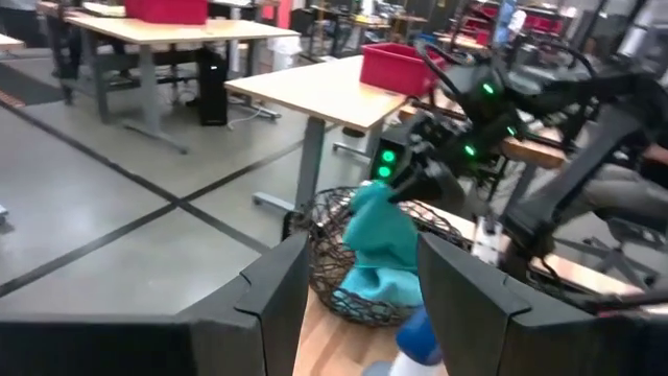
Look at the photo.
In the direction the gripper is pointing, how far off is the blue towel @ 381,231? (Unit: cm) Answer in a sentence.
Only counting the approach direction, the blue towel @ 381,231 is forward of the fingertip plane by 39.6 centimeters.
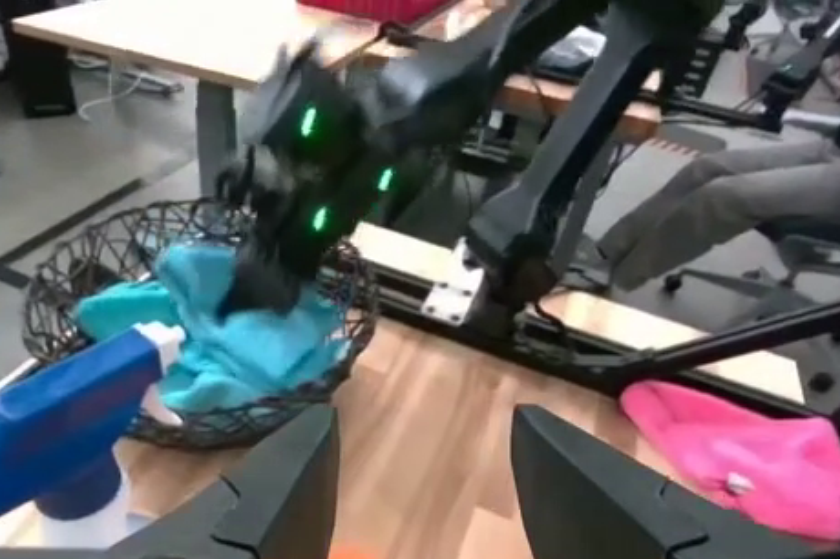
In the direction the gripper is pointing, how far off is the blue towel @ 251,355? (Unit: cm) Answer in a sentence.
Only counting the approach direction, the blue towel @ 251,355 is forward of the fingertip plane by 35.8 centimeters.
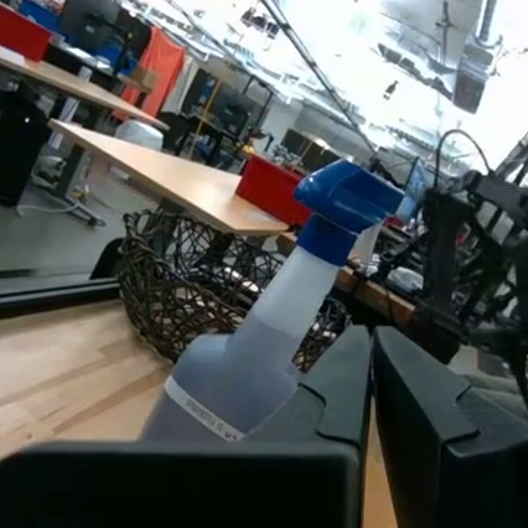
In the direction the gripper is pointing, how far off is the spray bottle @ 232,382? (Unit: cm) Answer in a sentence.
Only counting the approach direction, the spray bottle @ 232,382 is forward of the fingertip plane by 15.4 centimeters.
